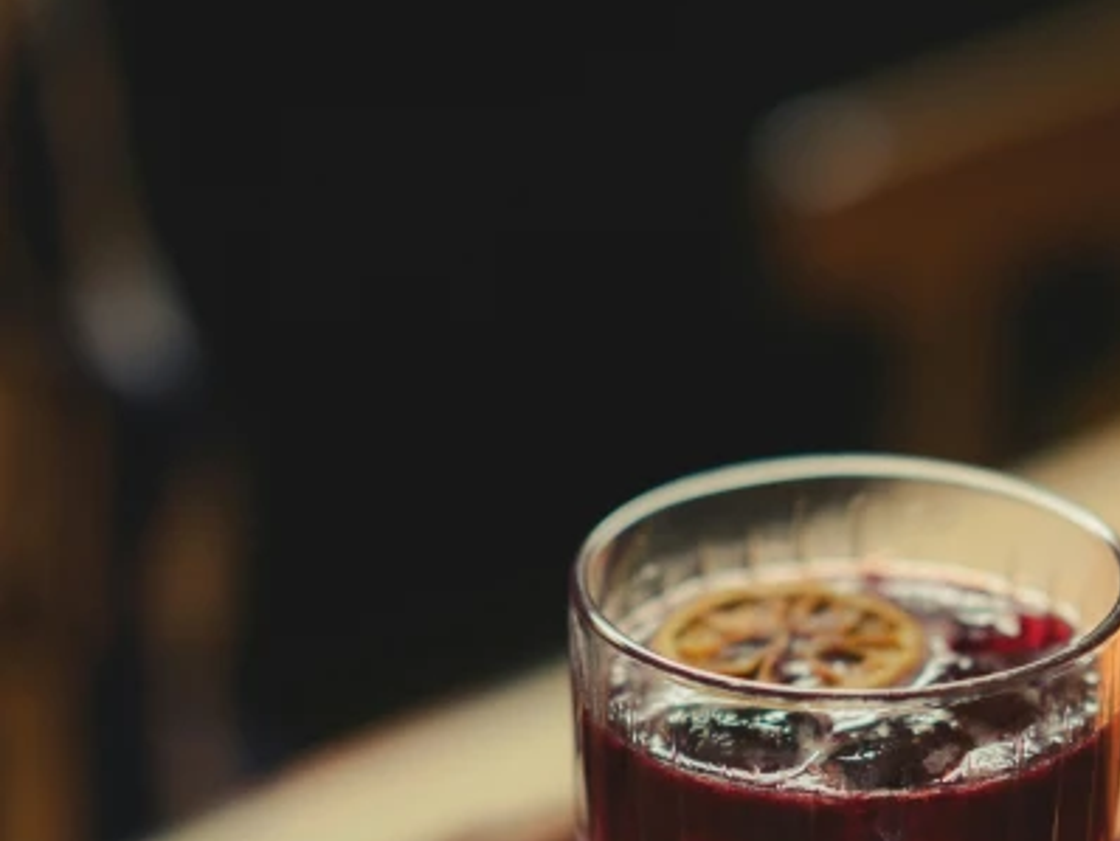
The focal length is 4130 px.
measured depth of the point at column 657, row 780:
25.0 inches
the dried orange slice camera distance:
25.7 inches
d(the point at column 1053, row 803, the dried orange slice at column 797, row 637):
2.0 inches
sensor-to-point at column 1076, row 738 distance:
25.1 inches
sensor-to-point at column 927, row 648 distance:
25.7 inches
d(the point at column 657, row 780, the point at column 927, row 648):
2.0 inches
